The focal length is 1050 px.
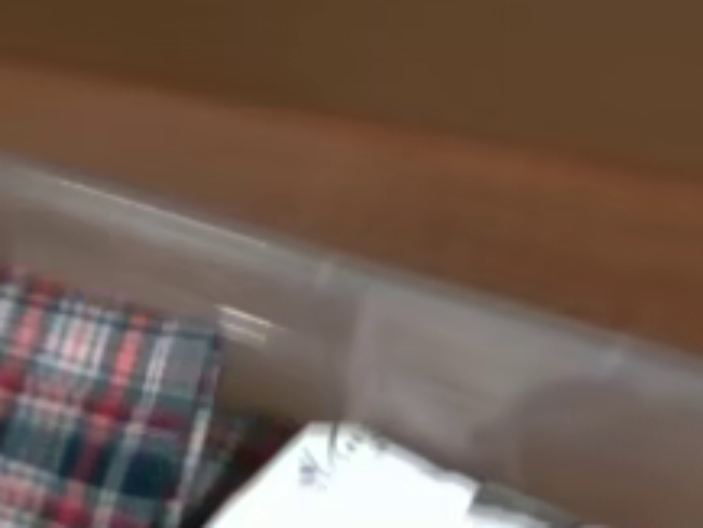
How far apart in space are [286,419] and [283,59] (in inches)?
7.53

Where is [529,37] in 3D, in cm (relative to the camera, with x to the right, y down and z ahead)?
(6.7, -8.9, 43.3)

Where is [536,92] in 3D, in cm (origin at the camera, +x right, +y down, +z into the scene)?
(7.4, -7.1, 45.9)

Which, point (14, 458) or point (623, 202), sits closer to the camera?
point (14, 458)

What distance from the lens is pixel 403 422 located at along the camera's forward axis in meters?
0.35

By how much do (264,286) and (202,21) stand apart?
0.699 ft

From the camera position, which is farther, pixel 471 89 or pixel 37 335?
pixel 471 89

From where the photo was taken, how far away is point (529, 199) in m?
0.48

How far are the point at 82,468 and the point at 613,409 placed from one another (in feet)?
0.53

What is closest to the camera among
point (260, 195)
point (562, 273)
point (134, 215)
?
point (134, 215)

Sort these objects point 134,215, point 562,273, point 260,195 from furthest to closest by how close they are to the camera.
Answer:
point 260,195, point 562,273, point 134,215

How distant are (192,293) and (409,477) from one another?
0.292 ft

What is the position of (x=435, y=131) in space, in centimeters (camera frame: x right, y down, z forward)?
(3.6, -6.1, 50.2)

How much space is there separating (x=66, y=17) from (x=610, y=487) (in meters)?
0.35

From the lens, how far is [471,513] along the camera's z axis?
12.37 inches

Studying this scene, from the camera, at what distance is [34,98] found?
56.4 centimetres

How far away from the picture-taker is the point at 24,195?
342 millimetres

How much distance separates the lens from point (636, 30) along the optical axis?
0.41m

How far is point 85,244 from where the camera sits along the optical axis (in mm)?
346

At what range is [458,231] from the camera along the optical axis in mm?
476

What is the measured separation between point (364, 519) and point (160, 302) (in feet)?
0.33

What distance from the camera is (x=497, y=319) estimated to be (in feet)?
0.97

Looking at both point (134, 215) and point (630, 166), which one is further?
point (630, 166)
